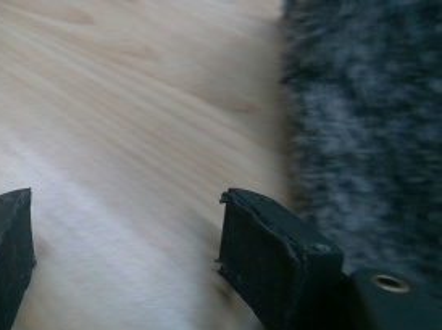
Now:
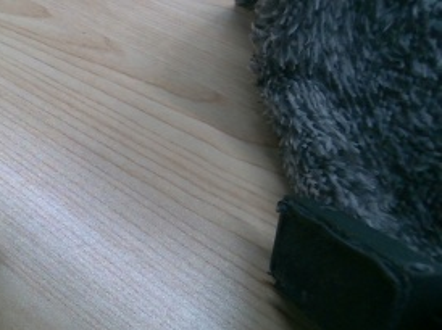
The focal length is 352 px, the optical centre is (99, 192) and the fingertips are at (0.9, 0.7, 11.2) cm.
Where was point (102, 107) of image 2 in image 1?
[140, 112]
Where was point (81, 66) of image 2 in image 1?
[121, 72]
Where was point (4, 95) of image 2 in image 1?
[47, 97]
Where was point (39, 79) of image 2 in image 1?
[81, 83]
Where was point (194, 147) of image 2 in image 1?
[226, 155]
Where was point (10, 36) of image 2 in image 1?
[55, 40]
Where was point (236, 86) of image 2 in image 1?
[270, 98]
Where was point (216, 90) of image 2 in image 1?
[251, 102]
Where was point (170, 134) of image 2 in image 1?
[204, 141]
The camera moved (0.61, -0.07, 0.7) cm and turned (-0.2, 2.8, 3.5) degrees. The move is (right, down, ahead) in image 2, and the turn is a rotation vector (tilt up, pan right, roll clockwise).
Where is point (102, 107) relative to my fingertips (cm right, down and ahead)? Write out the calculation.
Same point in image 1: (140, 112)
Lens distortion: small
Without the rotation = (140, 112) rotated by (0.2, -2.8, -3.5) degrees = (118, 109)
Shift in x = 118 - 102 = 16 px
Pixels from centre = 118 - 99 = 19 px
Depth = (focal length × move right - pixels from centre × move ahead) / shift = (352 × 0.61 - 19 × 0.7) / 16 = (214.72 - 13.3) / 16 = 201.42 / 16 = 12.6 cm
Right of the camera = (x - centre x) × depth / focal length = (102 - 99) × 12.6 / 352 = 0.1 cm
Down from the camera = (y - centre y) × depth / focal length = (107 - 192) × 12.6 / 352 = -3.0 cm
Offset = (right, down, depth) - fingertips = (0.1, -3.0, 12.6) - (0.9, 0.7, 11.2) = (-0.8, -3.7, 1.4) cm
Would closing now pinch that exact spot? no
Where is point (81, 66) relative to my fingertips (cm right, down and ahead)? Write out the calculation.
Same point in image 1: (121, 72)
Lens distortion: small
Without the rotation = (121, 72) rotated by (0.2, -2.8, -3.5) degrees = (96, 70)
Shift in x = 96 - 81 = 15 px
Pixels from centre = 96 - 99 = -3 px
Depth = (focal length × move right - pixels from centre × move ahead) / shift = (352 × 0.61 - (-3) × 0.7) / 15 = (214.72 - (-2.1)) / 15 = 216.82 / 15 = 14.5 cm
Right of the camera = (x - centre x) × depth / focal length = (81 - 99) × 14.5 / 352 = -0.7 cm
Down from the camera = (y - centre y) × depth / focal length = (66 - 192) × 14.5 / 352 = -5.2 cm
Offset = (right, down, depth) - fingertips = (-0.7, -5.2, 14.5) - (0.9, 0.7, 11.2) = (-1.6, -5.9, 3.3) cm
Would closing now pinch that exact spot? no
